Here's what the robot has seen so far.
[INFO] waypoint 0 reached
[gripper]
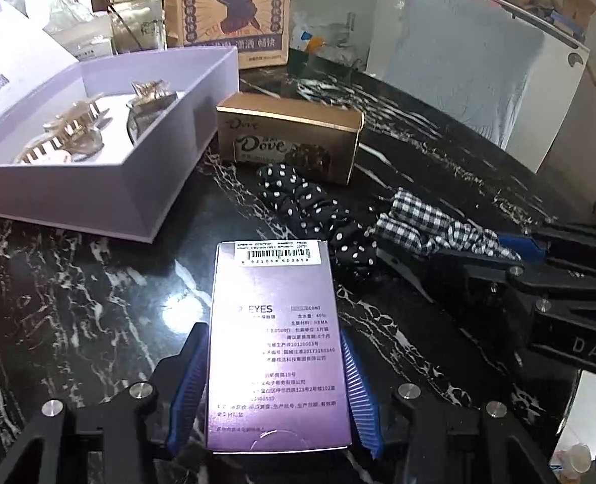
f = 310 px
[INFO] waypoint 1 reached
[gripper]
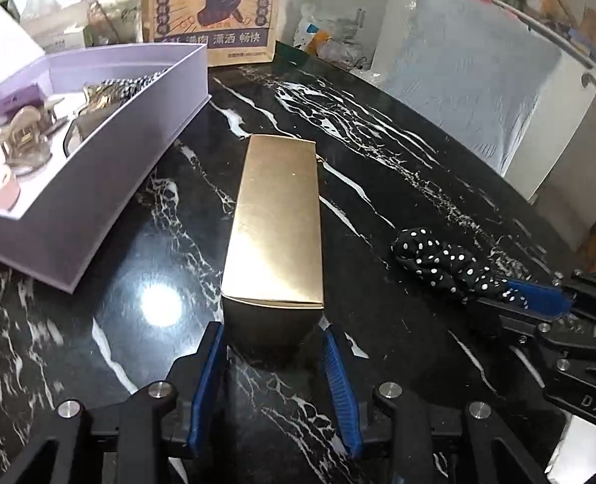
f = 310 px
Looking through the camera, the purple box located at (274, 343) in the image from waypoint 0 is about 4.3 in away.
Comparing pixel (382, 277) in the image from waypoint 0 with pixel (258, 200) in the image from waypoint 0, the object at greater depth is pixel (258, 200) in the image from waypoint 0.
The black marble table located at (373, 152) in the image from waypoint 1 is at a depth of 9.8 in.
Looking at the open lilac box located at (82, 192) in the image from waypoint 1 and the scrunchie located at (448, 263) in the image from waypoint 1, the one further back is the scrunchie.
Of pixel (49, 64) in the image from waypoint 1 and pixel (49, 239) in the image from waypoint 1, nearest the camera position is pixel (49, 239) in the image from waypoint 1.
